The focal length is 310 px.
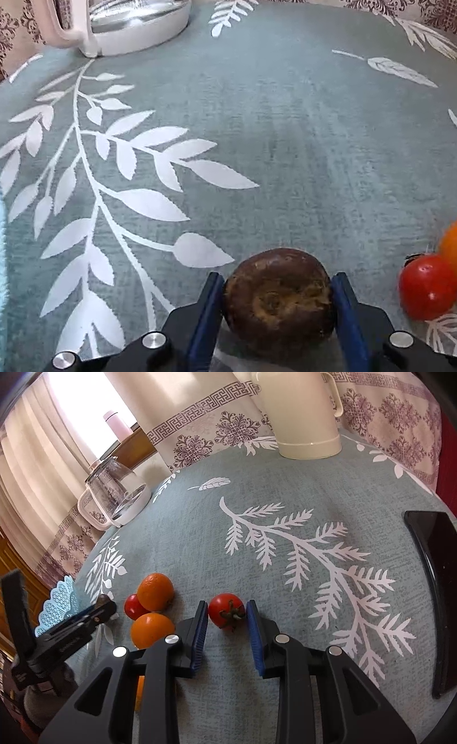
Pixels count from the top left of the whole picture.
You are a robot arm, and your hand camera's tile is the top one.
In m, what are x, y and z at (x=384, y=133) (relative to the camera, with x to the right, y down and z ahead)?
(0.111, -0.040, 0.202)

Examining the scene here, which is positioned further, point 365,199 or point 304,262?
point 365,199

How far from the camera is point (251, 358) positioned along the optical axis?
0.11 meters

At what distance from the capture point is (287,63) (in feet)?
0.88

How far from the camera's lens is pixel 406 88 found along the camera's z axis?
0.24 metres

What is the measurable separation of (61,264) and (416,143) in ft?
0.78

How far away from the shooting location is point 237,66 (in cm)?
26.7

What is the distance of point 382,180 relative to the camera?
173mm

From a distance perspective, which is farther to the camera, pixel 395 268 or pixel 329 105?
pixel 329 105

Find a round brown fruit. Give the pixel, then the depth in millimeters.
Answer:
[278,318], 98 millimeters

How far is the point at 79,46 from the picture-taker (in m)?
0.30

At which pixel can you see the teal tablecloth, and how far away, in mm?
(304, 135), 200 mm

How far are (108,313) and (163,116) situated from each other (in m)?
0.14

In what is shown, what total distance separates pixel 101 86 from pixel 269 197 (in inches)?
7.49

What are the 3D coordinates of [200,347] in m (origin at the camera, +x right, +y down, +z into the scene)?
(-0.009, 0.045, 0.079)

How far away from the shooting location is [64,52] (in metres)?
0.34

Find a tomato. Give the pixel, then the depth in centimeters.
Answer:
(428,287), 10.6 centimeters

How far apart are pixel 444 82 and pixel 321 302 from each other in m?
0.30

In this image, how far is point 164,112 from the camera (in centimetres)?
22.2

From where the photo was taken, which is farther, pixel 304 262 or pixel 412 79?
pixel 412 79
